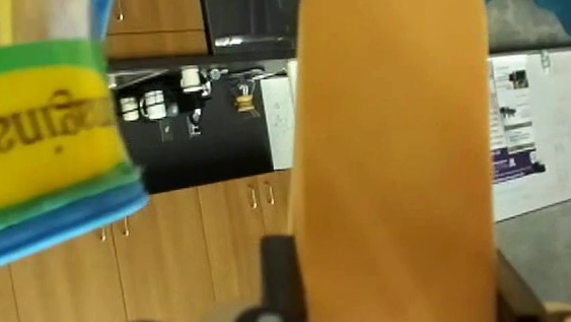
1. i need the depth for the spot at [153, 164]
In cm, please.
Approx. 315.8 centimetres
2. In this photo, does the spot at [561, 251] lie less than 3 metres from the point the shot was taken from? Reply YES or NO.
NO
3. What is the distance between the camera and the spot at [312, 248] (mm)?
Approx. 147 millimetres
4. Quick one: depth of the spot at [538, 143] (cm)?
Approx. 525.2 centimetres
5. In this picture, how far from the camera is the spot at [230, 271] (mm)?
Approx. 3179 millimetres
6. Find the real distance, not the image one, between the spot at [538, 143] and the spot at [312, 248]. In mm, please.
Approx. 5392 millimetres
